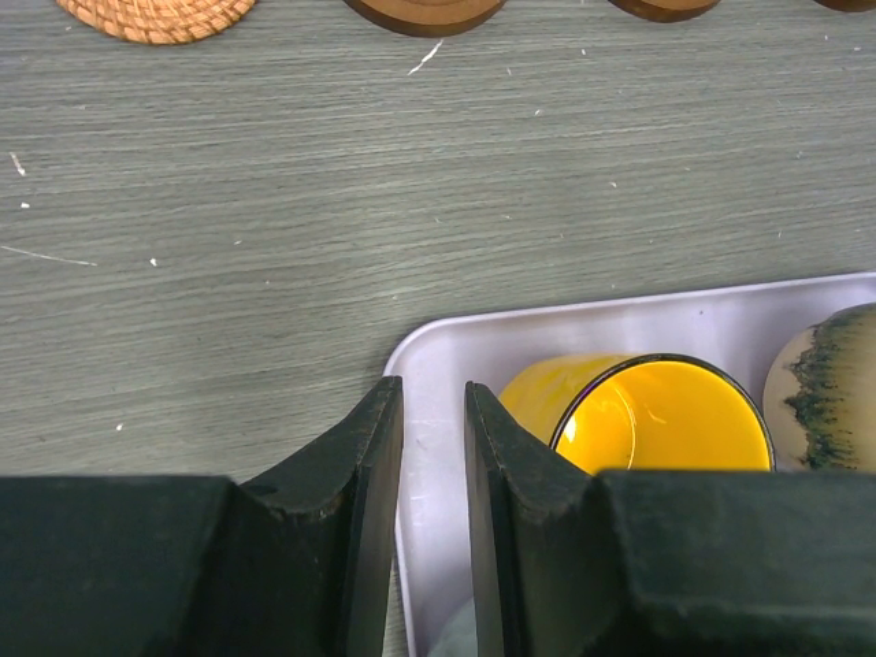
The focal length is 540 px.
Relative to my fingers, the brown coaster near (144, 21) is on my left.
The axial distance from the jaws to the brown coaster near (144, 21) is 16.8 cm.
